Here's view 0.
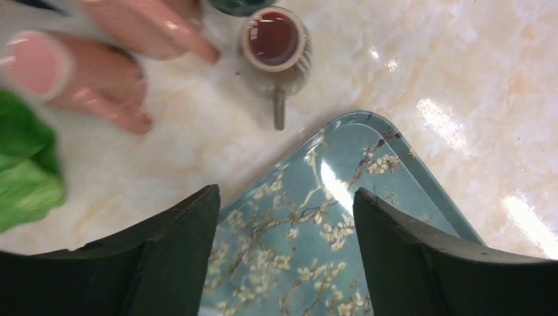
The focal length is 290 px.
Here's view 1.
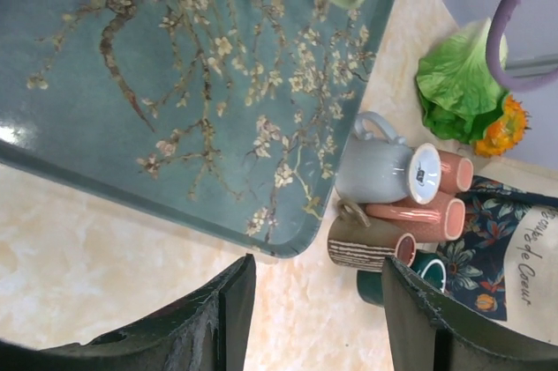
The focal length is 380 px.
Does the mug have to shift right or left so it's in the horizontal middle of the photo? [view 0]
Right

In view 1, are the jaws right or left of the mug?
Left

